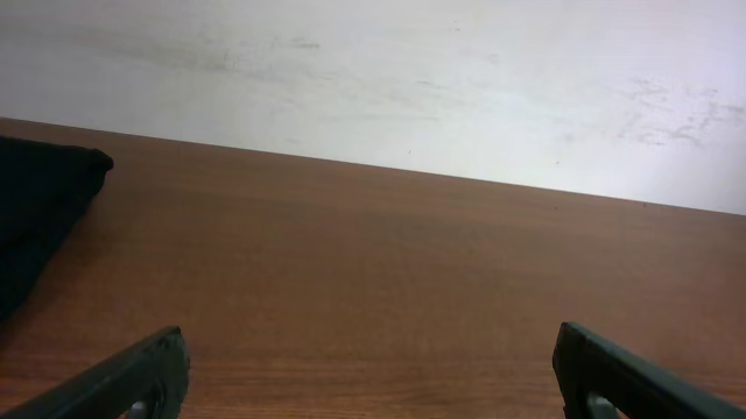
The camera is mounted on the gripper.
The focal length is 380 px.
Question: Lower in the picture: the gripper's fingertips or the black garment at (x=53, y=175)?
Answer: The gripper's fingertips are lower in the picture.

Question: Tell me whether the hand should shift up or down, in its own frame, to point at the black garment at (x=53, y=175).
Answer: Shift down.

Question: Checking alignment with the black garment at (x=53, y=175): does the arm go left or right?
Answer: Easy: left.

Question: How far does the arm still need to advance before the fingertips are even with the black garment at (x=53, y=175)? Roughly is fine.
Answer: 24cm ahead.

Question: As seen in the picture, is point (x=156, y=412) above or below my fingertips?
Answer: Point (x=156, y=412) appears below the fingertips in the picture.

